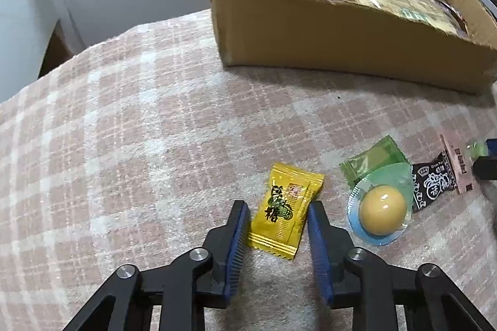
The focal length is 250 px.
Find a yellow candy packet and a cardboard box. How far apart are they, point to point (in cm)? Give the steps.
Yellow candy packet: at (277, 224), depth ≈ 11.9 cm
Cardboard box: at (259, 27), depth ≈ 12.7 cm
Offset across the image ≈ 10.6 cm
Depth offset = 12.7 - 11.9 = 0.8 cm
Distance = √(offset across the image² + depth offset²) = √(10.6² + 0.8²) = 10.6 cm
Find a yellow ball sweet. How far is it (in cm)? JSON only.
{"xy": [383, 208], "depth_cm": 11.5}
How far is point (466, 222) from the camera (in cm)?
13.1
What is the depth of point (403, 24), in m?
0.115
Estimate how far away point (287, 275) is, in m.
0.113
